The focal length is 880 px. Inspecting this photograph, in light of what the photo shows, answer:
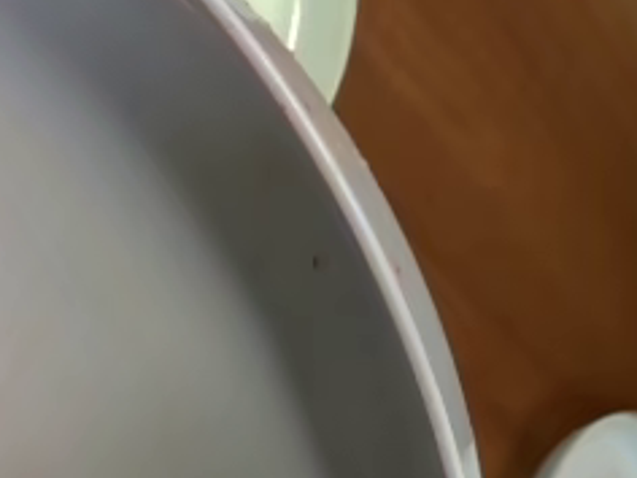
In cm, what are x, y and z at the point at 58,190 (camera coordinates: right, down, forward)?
(-3.2, -0.6, 11.7)

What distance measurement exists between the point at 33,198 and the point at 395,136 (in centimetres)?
28.0

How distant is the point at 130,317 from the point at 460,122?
323mm

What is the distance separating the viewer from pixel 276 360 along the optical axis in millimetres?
107

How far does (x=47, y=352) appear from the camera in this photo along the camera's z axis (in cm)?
12.2

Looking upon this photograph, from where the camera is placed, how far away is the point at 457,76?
42.0cm

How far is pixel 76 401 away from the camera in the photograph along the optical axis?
12.2 cm

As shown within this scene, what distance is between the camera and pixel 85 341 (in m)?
0.119

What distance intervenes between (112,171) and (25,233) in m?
0.015

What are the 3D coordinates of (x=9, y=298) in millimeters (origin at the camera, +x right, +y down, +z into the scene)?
(-39, 8, 123)

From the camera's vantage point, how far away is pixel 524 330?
441 mm

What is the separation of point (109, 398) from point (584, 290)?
1.327 ft

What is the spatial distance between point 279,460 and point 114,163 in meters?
0.042

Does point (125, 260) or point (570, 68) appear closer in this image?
point (125, 260)

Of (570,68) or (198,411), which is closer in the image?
(198,411)

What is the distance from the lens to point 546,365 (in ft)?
1.482

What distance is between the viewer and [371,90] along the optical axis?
379mm

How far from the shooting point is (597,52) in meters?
0.512

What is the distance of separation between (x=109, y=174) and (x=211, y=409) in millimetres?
32

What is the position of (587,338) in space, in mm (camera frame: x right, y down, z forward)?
(153, 57, 481)
